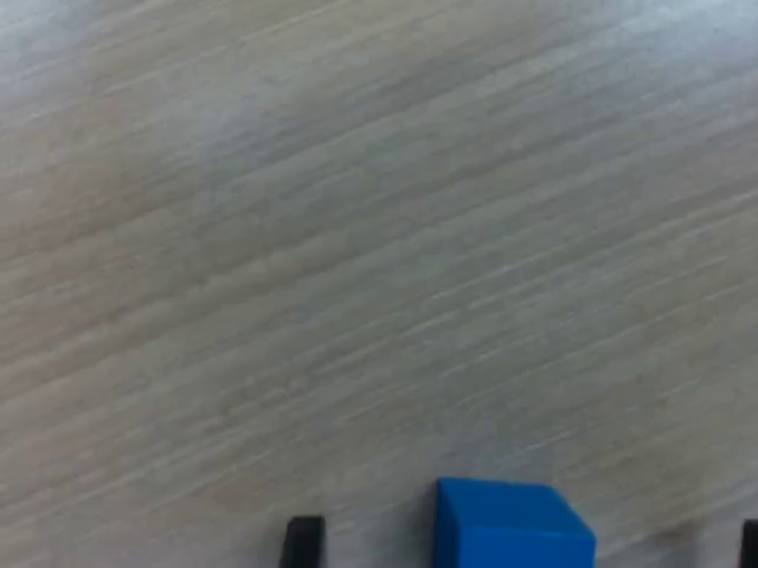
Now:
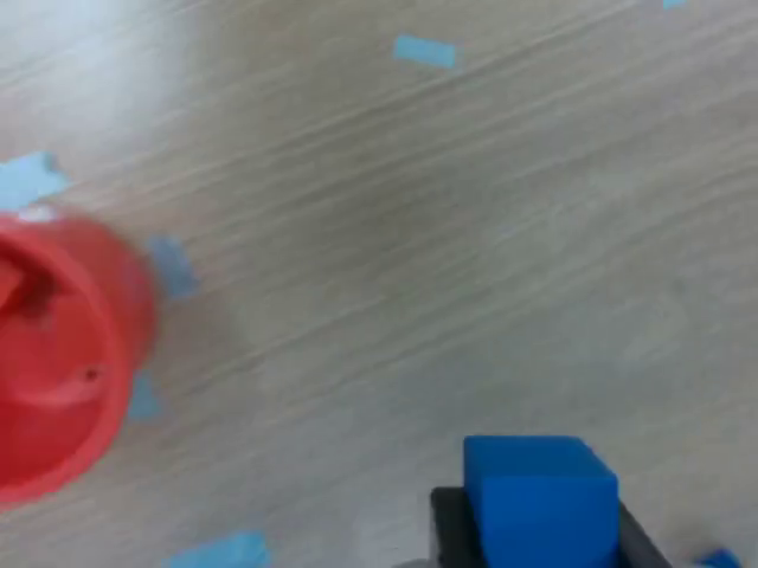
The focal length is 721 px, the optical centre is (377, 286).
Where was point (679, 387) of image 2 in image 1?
out of view
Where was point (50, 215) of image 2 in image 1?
out of view
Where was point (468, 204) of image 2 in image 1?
out of view
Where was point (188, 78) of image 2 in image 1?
out of view
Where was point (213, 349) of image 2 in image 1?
out of view
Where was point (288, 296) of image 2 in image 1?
out of view
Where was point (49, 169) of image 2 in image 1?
out of view
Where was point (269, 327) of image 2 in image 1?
out of view
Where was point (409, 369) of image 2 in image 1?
out of view
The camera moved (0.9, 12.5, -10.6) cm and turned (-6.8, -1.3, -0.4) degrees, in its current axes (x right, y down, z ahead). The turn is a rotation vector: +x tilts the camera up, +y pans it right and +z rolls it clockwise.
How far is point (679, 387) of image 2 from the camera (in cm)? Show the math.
Match in image 1: out of view, so can't triangulate
Depth by eye ≈ 30.8 cm
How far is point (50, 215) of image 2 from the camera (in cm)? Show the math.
Match in image 1: out of view, so can't triangulate
Depth by eye ≈ 26.9 cm
